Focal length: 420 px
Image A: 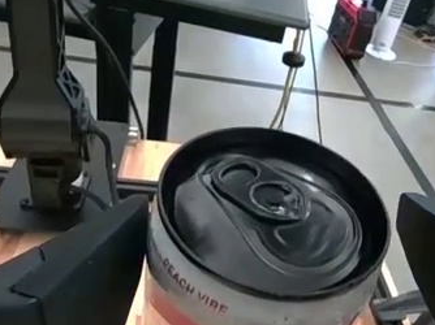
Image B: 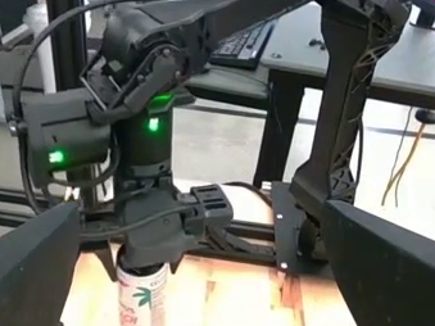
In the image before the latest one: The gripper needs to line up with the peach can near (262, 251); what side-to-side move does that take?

Best guess: 0.5 cm left.

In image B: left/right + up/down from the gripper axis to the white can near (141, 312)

Translate 3.7 cm left and 27.6 cm down.

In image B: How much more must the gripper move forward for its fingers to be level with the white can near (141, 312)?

It's 26.5 cm.

